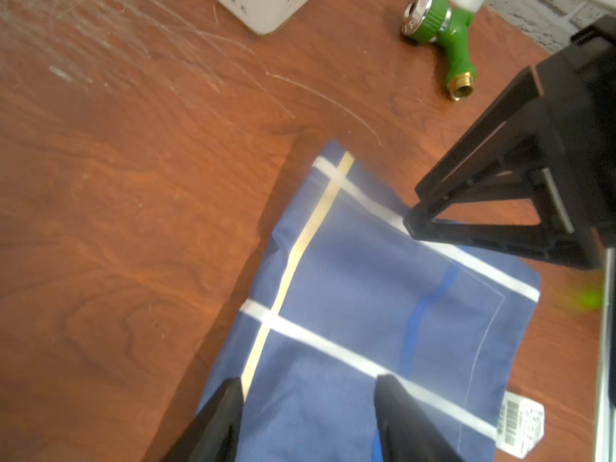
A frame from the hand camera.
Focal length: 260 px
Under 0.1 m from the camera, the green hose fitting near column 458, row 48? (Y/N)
N.

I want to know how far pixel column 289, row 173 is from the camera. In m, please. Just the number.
0.208

